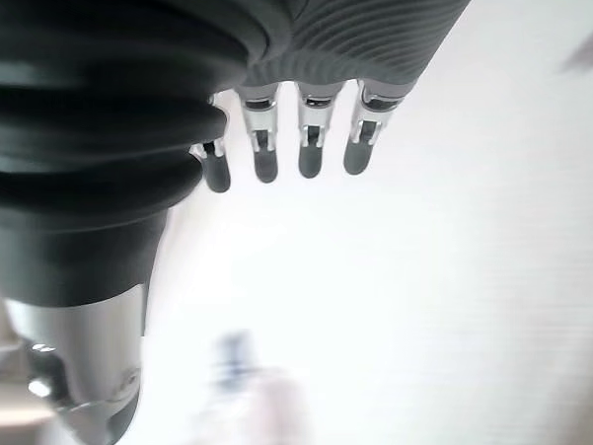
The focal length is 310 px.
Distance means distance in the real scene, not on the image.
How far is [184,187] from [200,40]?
0.088ft

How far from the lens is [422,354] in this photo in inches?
11.74

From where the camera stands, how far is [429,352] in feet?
0.966

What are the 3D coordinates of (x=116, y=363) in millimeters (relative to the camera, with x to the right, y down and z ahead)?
(-42, 33, 70)

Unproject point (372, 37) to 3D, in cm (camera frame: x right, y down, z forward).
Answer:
(1.9, -4.7, 8.2)

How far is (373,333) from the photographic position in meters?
0.339

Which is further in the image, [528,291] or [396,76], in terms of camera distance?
[528,291]

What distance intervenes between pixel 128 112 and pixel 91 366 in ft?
0.184

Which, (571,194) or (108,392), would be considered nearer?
(108,392)

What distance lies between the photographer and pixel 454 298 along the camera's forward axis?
286 millimetres

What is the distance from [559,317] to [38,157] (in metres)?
0.329

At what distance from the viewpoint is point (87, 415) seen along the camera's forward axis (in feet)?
0.237

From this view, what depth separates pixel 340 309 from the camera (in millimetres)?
379

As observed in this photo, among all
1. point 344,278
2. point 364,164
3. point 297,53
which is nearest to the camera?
point 297,53

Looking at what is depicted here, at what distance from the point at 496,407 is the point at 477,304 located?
0.086 m

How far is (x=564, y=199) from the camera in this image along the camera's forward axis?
0.250 meters

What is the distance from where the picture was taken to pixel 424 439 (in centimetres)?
28.2

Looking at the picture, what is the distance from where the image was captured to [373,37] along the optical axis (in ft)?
0.269

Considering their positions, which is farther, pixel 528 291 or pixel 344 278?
pixel 344 278

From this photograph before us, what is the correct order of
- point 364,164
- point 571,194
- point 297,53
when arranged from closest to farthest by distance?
point 297,53 → point 364,164 → point 571,194

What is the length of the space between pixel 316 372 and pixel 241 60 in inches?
14.91

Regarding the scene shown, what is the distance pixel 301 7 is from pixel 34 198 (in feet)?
0.203

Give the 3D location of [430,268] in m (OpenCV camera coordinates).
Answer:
(0.132, 0.046, 0.315)
